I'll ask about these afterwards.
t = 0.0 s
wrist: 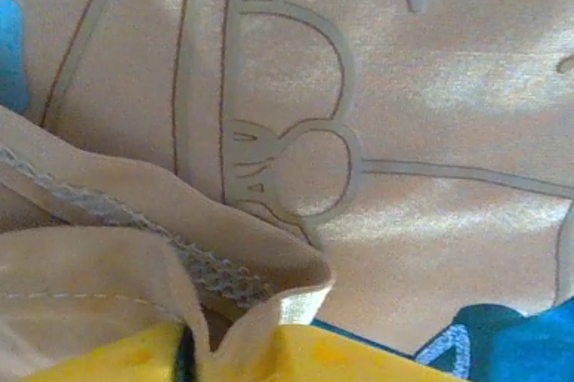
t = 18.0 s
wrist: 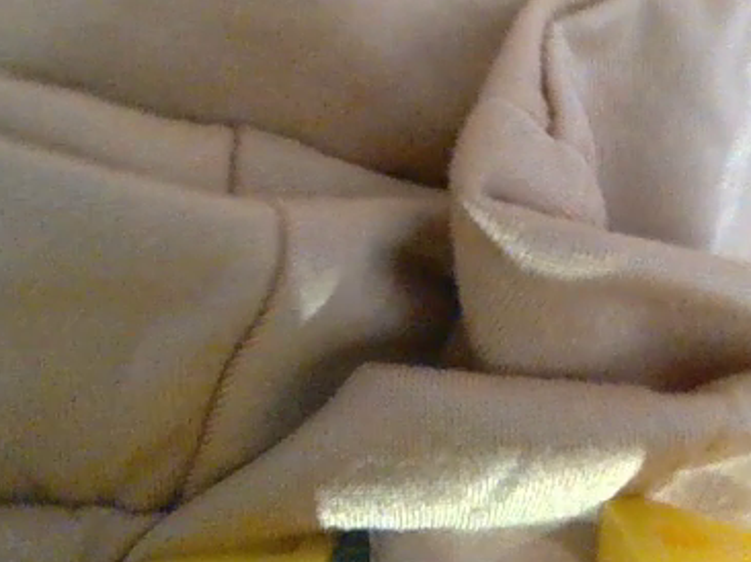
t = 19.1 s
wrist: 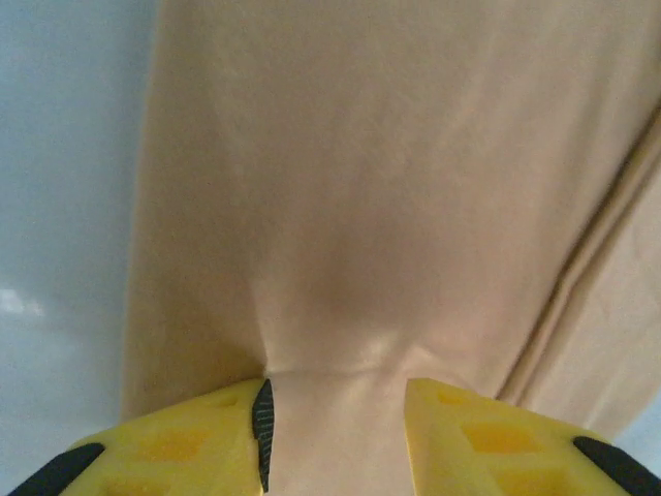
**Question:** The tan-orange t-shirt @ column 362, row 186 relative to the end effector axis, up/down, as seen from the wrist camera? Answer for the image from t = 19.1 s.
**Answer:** up by 1.9 inches

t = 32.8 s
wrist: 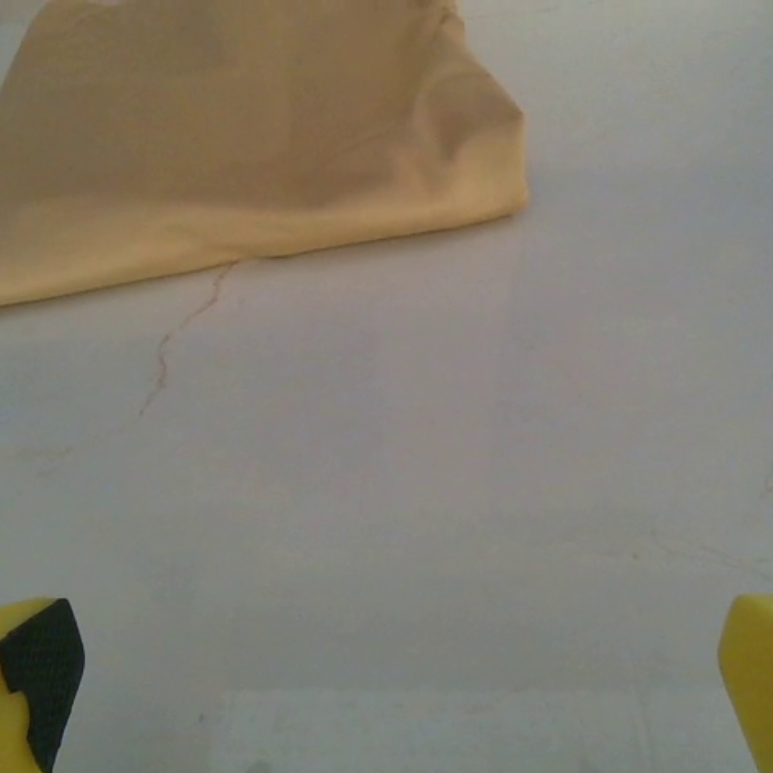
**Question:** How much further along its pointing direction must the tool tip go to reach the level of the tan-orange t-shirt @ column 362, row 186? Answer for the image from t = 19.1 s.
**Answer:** 0.4 inches

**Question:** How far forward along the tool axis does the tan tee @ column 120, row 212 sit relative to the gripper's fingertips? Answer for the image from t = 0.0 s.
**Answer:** 0.2 inches

